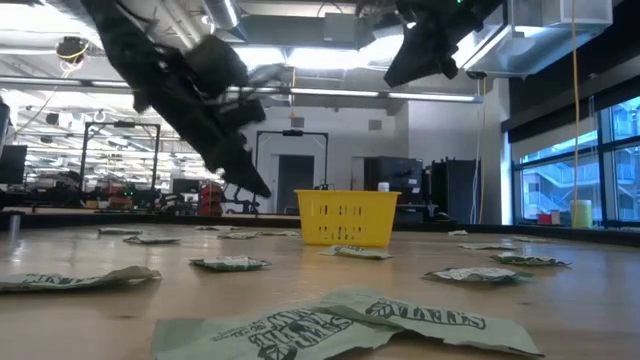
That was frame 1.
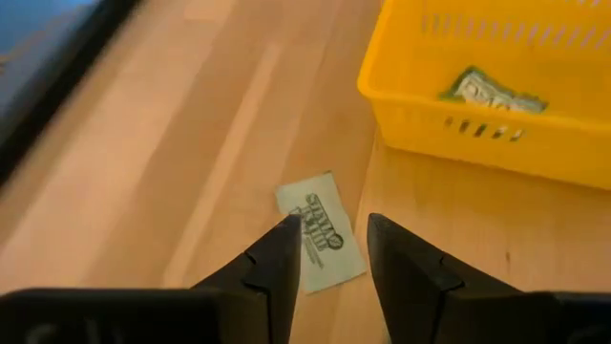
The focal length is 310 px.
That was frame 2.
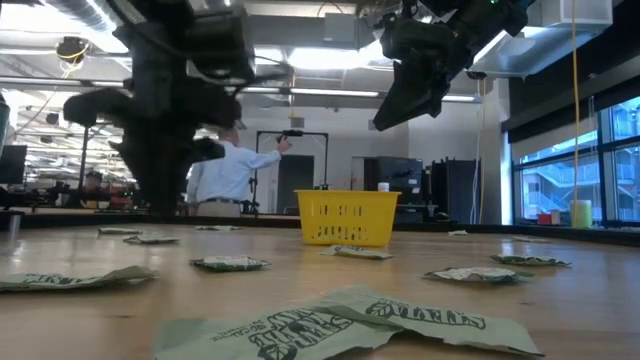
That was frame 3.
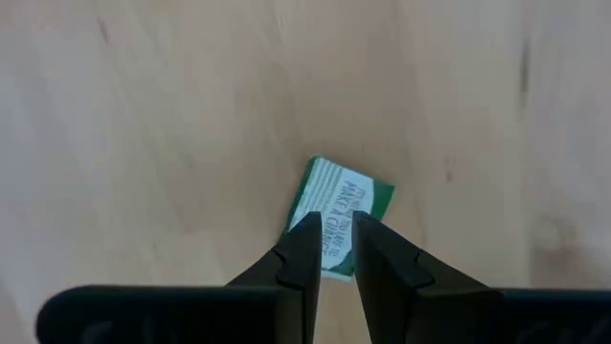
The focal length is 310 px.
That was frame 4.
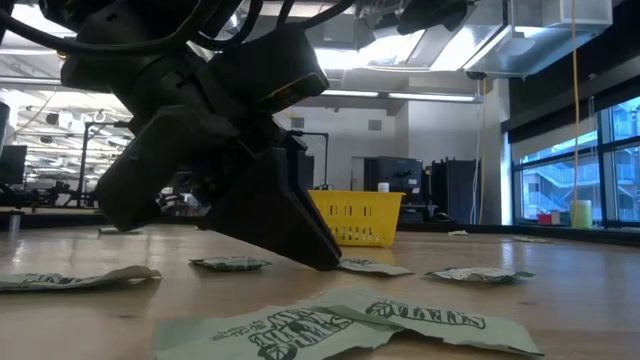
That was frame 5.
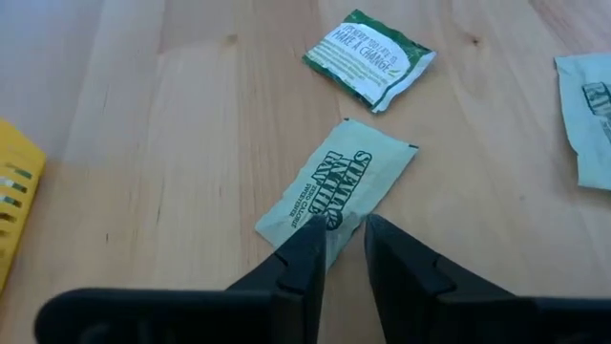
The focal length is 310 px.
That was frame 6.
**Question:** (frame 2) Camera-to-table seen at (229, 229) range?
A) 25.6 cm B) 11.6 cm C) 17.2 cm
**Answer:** C)

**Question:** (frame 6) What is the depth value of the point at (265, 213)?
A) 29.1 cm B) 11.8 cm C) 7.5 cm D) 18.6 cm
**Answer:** B)

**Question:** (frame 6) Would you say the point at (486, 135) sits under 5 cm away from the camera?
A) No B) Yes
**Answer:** A)

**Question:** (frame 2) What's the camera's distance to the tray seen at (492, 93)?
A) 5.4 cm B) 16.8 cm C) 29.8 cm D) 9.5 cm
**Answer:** B)

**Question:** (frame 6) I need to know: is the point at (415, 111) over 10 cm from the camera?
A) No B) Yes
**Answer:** B)

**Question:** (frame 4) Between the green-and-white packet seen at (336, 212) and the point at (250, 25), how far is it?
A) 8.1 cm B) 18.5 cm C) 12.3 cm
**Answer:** A)

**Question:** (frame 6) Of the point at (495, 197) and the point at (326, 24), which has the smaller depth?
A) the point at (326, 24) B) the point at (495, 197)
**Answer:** B)

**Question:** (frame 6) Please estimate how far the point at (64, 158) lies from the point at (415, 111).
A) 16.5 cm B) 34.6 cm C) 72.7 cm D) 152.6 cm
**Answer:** A)

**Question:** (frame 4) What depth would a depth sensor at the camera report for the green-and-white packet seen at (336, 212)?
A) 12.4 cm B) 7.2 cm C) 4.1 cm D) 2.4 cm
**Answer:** A)

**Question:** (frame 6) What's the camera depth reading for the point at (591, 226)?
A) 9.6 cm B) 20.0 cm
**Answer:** A)

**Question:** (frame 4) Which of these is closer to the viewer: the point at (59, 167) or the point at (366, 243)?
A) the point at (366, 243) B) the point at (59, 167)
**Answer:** A)

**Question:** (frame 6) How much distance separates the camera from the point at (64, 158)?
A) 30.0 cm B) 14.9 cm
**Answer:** B)

